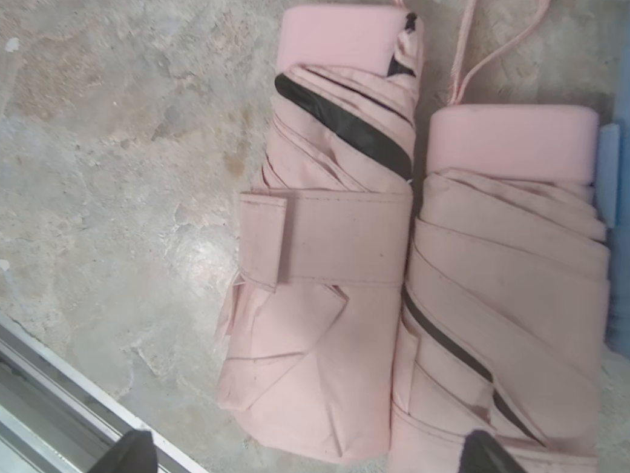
**Question:** Say whether the umbrella seen at (500, 333) is left of the gripper.
**Answer:** nope

**Question:** Would the gripper still be short of the umbrella seen at (500, 333) after advancing 3 inches in the direction it points?
**Answer:** nope

